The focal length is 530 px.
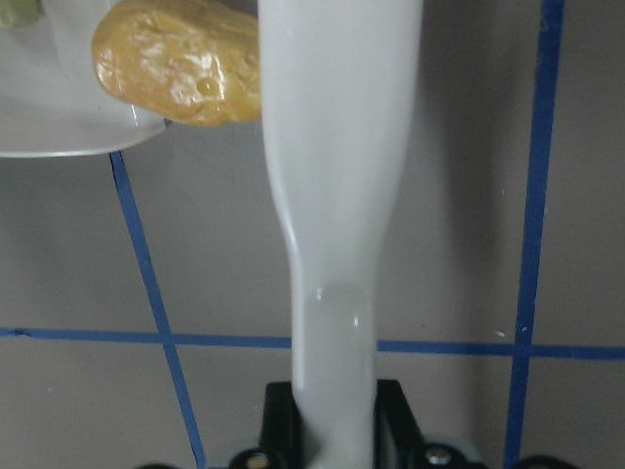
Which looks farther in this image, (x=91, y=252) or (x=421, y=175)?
(x=91, y=252)

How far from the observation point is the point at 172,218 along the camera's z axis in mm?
331

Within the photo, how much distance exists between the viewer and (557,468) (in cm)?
10.8

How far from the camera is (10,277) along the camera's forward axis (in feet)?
1.238

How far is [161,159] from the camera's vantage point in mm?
313

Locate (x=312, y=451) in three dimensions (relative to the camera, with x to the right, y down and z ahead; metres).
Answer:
(0.000, 0.058, 0.146)

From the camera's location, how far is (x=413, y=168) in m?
0.289

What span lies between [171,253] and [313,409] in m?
0.222

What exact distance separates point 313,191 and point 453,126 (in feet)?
0.530

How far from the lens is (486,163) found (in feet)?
0.922

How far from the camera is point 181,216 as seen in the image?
32.9 centimetres

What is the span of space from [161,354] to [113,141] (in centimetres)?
16.9

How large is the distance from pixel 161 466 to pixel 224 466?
0.354 meters

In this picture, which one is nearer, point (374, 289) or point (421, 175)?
point (374, 289)

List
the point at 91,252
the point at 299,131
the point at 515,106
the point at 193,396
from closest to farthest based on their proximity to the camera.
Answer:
the point at 299,131 → the point at 515,106 → the point at 91,252 → the point at 193,396

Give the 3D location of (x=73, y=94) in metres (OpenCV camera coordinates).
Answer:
(-0.138, -0.081, 0.301)

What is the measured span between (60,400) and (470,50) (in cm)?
40.0

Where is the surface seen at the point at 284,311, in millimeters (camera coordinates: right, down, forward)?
(-18, 50, 351)

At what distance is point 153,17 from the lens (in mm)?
236

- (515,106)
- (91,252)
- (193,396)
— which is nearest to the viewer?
(515,106)

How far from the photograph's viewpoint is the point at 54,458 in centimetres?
47.1
